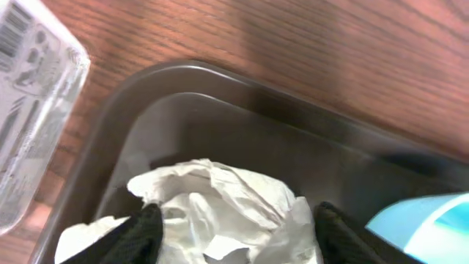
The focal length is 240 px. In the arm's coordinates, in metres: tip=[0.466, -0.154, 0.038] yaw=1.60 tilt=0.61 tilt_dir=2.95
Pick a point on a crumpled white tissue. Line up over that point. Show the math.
Crumpled white tissue: pixel (220, 193)
Where the gripper would land: (229, 209)
Gap right in the image ≈ -0.004 m
Gap up in the image ≈ 0.006 m
Image right, in the arm's axes = (cos(yaw), sin(yaw)) = (cos(1.60), sin(1.60)) = (-0.029, 1.000)
Image up, in the arm's axes = (-sin(yaw), cos(yaw)) = (-1.000, -0.029)
Move = gap right × image right + gap up × image up = -0.004 × (-0.029, 1.000) + 0.006 × (-1.000, -0.029) = (-0.006, -0.004) m
Target = tip + move = (0.466, -0.154) + (-0.006, -0.004) = (0.460, -0.158) m
Length of the move = √((-0.006)² + (-0.004)²) = 0.007 m
Already lined up (within 0.02 m)? 0.007 < 0.02, so yes
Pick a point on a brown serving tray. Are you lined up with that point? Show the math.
Brown serving tray: pixel (242, 88)
Where the gripper would land: (229, 209)
Gap right in the image ≈ 0.009 m
Gap up in the image ≈ 0.064 m
Image right, in the arm's axes = (cos(yaw), sin(yaw)) = (cos(1.60), sin(1.60)) = (-0.029, 1.000)
Image up, in the arm's axes = (-sin(yaw), cos(yaw)) = (-1.000, -0.029)
Move = gap right × image right + gap up × image up = 0.009 × (-0.029, 1.000) + 0.064 × (-1.000, -0.029) = (-0.064, 0.007) m
Target = tip + move = (0.466, -0.154) + (-0.064, 0.007) = (0.402, -0.147) m
Length of the move = √((-0.064)² + 0.007²) = 0.064 m
Lined up (within 0.02 m)? 0.064 ≥ 0.02, so no
